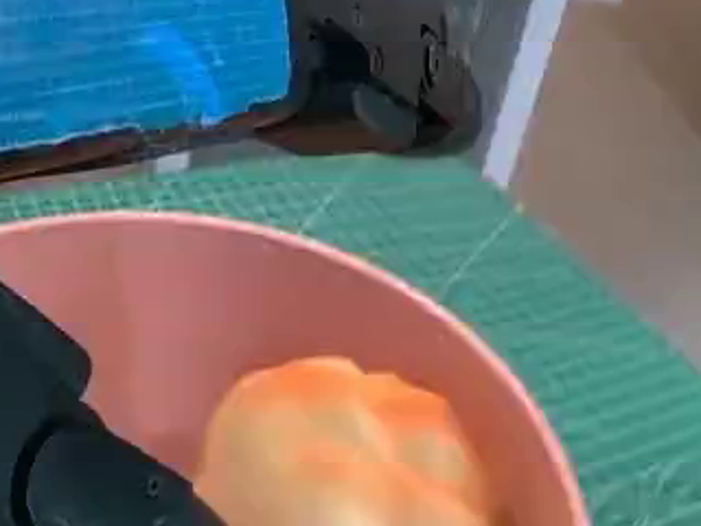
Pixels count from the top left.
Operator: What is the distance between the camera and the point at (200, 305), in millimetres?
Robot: Roughly 282 mm.
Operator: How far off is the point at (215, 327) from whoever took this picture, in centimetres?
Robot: Roughly 28 cm.
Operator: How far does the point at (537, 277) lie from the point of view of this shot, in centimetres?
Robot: I'd estimate 44 cm.
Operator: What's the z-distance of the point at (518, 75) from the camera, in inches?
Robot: It's about 47 in away.
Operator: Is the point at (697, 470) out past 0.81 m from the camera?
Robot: nope
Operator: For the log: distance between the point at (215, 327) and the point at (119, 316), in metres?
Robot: My estimate is 0.03 m.
